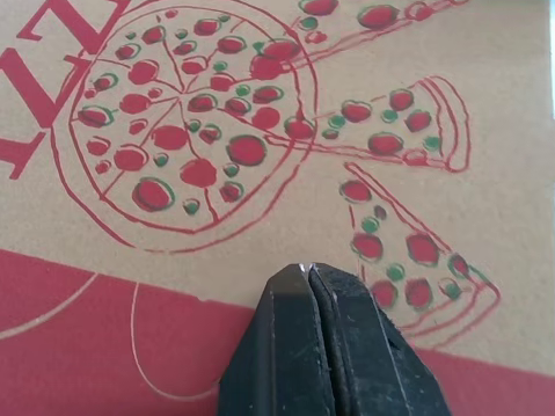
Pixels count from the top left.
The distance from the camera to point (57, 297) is 0.100m.
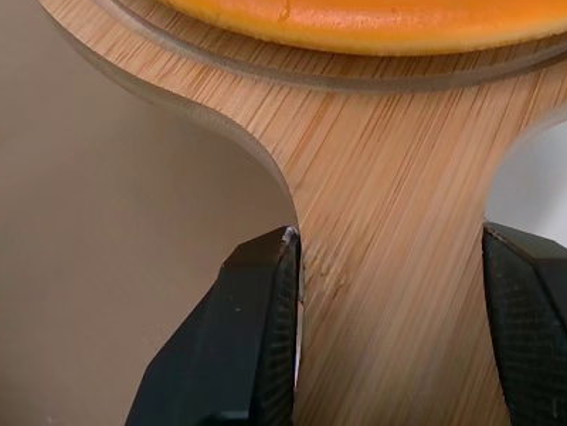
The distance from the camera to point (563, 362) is 0.062m.
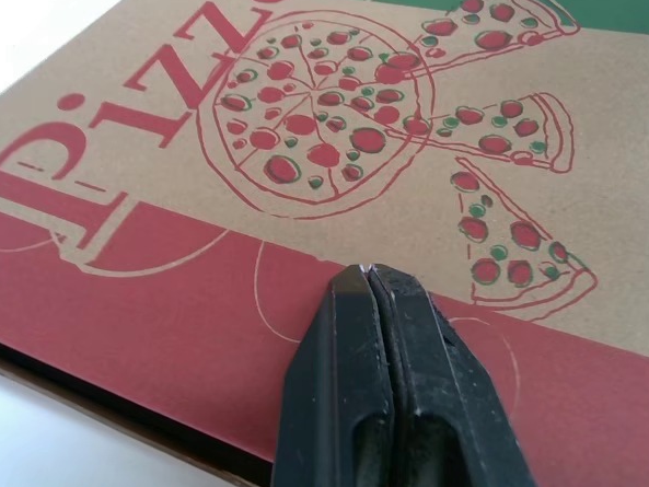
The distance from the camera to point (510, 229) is 0.108m.
